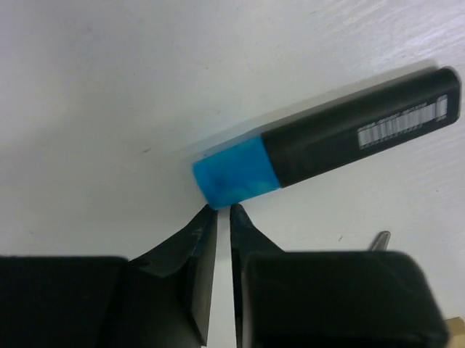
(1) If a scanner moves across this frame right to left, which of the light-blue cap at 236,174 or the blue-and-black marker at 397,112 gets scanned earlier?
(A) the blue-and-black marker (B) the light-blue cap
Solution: (A)
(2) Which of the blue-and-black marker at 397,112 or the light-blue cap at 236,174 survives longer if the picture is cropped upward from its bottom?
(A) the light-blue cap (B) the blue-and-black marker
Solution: (B)
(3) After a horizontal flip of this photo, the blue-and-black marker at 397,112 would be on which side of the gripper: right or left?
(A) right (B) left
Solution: (B)
